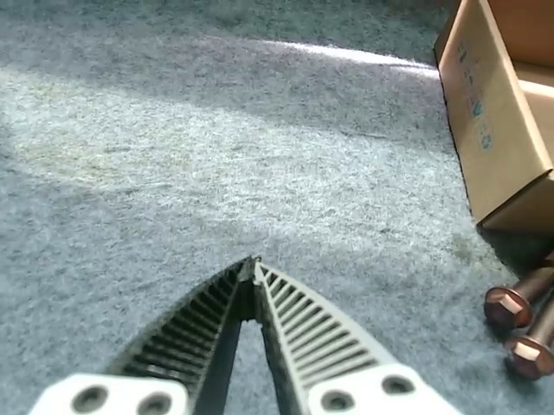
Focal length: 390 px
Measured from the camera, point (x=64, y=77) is 219 mm away.
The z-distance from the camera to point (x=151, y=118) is 213 mm.
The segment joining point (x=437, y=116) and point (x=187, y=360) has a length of 224 mm.
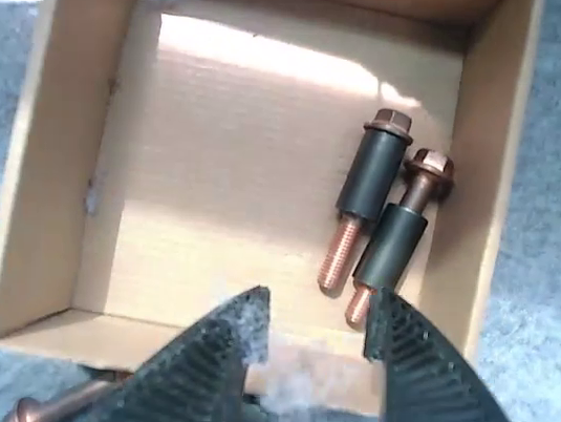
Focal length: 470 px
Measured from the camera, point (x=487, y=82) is 169 mm away.
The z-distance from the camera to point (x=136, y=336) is 175 mm.
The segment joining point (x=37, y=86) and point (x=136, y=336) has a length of 90 mm.
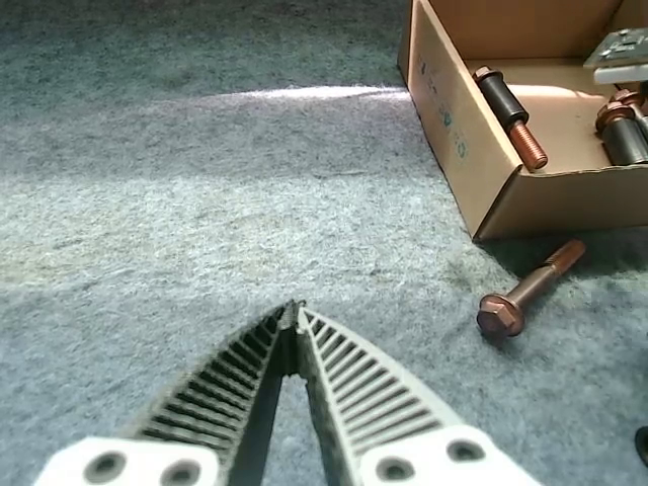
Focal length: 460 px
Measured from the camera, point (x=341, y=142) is 262 mm away.
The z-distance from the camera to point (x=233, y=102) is 276 mm.
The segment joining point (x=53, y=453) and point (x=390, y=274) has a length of 148 mm.
